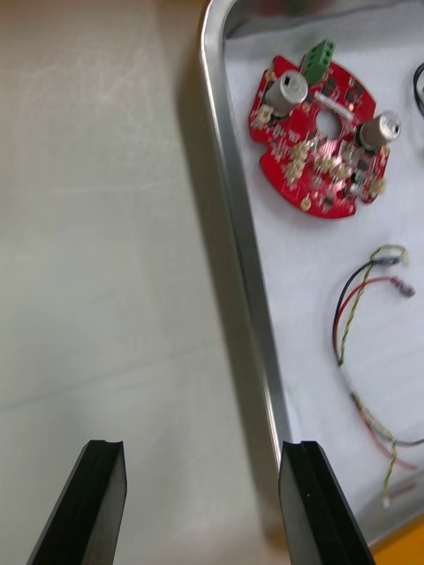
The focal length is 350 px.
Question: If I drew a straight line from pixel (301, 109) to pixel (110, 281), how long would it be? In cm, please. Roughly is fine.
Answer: The distance from pixel (301, 109) to pixel (110, 281) is 14 centimeters.

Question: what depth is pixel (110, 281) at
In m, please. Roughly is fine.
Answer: From the lens, pixel (110, 281) is about 0.18 meters away.

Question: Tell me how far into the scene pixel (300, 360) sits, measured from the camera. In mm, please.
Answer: From the lens, pixel (300, 360) is about 228 millimeters away.

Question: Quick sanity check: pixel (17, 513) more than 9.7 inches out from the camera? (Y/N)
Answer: N

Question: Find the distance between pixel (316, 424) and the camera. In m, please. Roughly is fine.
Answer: From where the picture was taken, pixel (316, 424) is about 0.24 meters away.

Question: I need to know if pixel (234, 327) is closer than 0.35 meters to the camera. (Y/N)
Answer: Y

